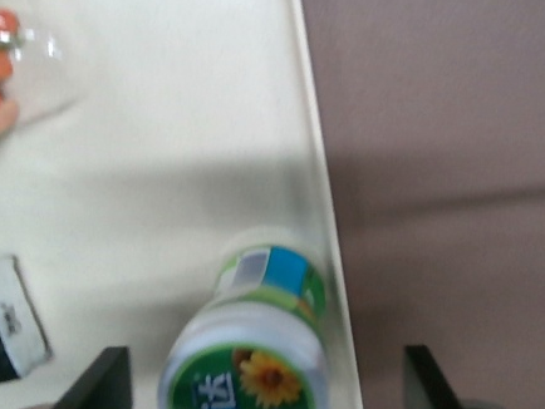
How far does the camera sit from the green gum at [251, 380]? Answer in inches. 5.9 inches.
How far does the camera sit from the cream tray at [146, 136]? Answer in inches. 8.6 inches.
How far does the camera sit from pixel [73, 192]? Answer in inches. 9.1 inches.
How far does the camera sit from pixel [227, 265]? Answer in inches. 9.0 inches.
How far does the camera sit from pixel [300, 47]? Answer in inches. 7.9 inches.
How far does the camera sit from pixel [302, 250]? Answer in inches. 8.8 inches.
